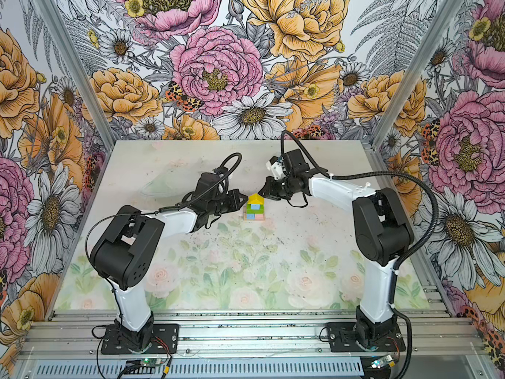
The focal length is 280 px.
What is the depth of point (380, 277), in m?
0.573
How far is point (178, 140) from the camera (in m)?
1.260
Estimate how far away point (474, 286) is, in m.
0.785
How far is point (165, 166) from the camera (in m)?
1.141
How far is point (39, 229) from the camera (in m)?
0.806
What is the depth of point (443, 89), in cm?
89.0
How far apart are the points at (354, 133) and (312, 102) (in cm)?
29.1
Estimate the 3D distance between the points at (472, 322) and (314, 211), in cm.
52.8
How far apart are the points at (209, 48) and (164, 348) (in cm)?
91.1
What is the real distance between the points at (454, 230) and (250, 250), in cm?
63.1
